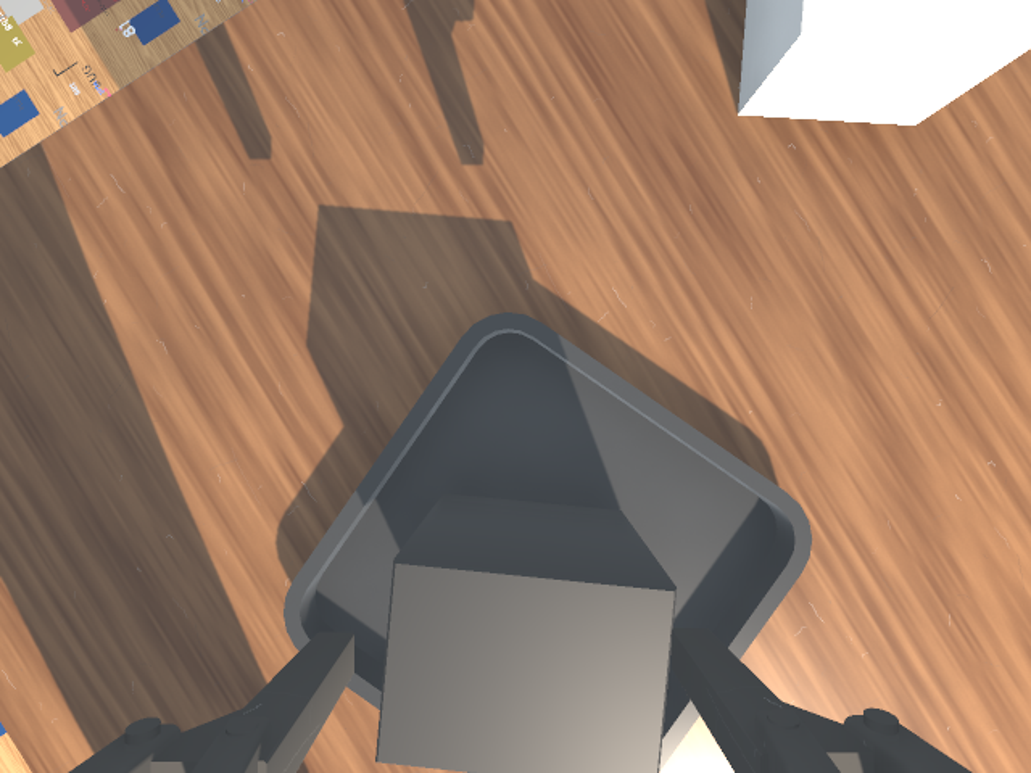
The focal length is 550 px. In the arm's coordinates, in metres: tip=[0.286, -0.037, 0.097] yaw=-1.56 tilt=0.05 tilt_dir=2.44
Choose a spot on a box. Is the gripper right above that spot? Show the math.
Box: at (525, 641)
Spot straight below the gripper: (515, 608)
Error right in the picture ≈ 0.003 m
Error up in the picture ≈ -0.009 m
Picture right, in the arm's axes = (cos(yaw), sin(yaw)) = (cos(-1.56), sin(-1.56)) = (0.011, -1.000)
Picture up, in the arm's axes = (-sin(yaw), cos(yaw)) = (1.000, 0.011)
Move = error right × picture right + error up × picture up = 0.003 × (0.011, -1.000) + (-0.009) × (1.000, 0.011) = (-0.009, -0.003) m
Target = tip + move = (0.286, -0.037) + (-0.009, -0.003) = (0.277, -0.040) m
Distance to move = √((-0.009)² + (-0.003)²) = 0.009 m
Lined up (within 0.02 m)? 0.009 < 0.02, so yes
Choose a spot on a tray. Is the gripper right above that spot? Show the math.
Tray: at (564, 458)
Spot straight below the gripper: (515, 608)
Error right in the picture ≈ 0.019 m
Error up in the picture ≈ 0.028 m
Picture right, in the arm's axes = (cos(yaw), sin(yaw)) = (cos(-1.56), sin(-1.56)) = (0.011, -1.000)
Picture up, in the arm's axes = (-sin(yaw), cos(yaw)) = (1.000, 0.011)
Move = error right × picture right + error up × picture up = 0.019 × (0.011, -1.000) + 0.028 × (1.000, 0.011) = (0.028, -0.019) m
Target = tip + move = (0.286, -0.037) + (0.028, -0.019) = (0.314, -0.056) m
Distance to move = √(0.028² + (-0.019)²) = 0.034 m
Lined up (within 0.02 m)? 0.034 ≥ 0.02, so no
